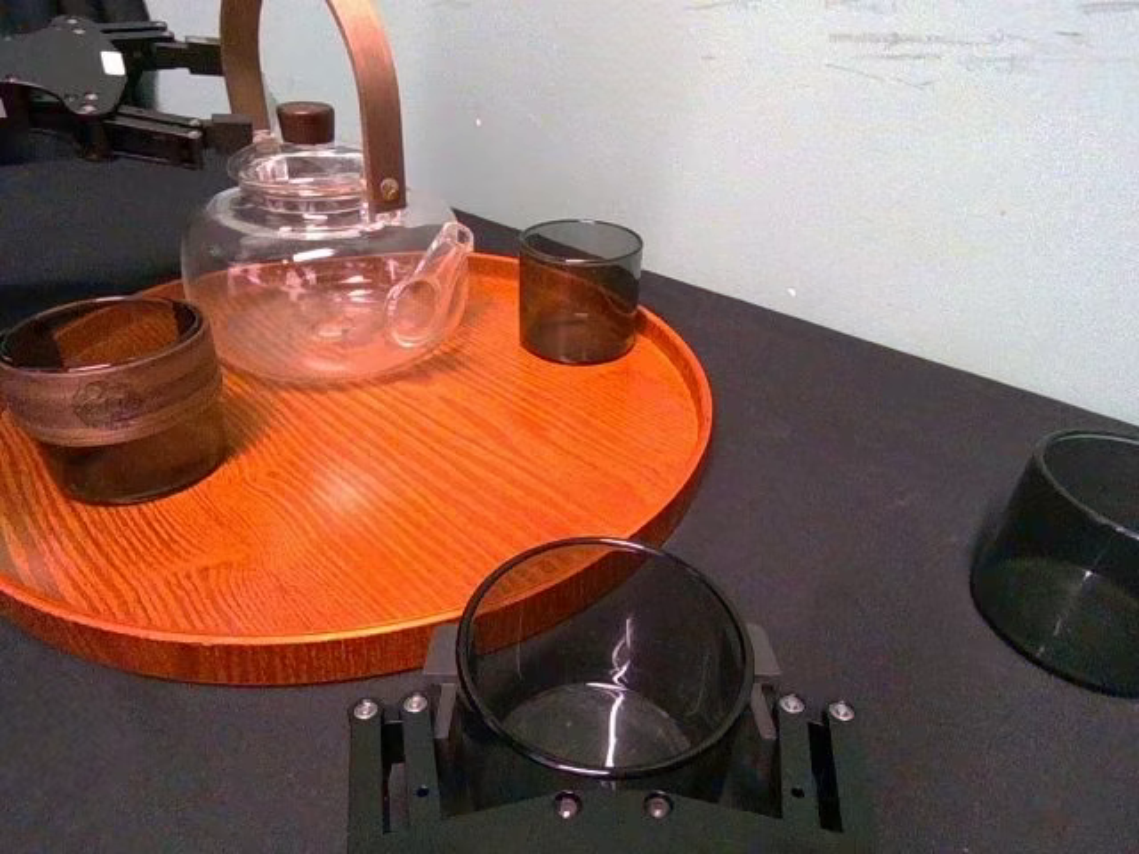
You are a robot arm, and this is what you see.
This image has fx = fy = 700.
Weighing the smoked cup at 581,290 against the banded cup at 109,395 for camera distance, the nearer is the banded cup.
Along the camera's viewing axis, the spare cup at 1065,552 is 8.3 inches out.
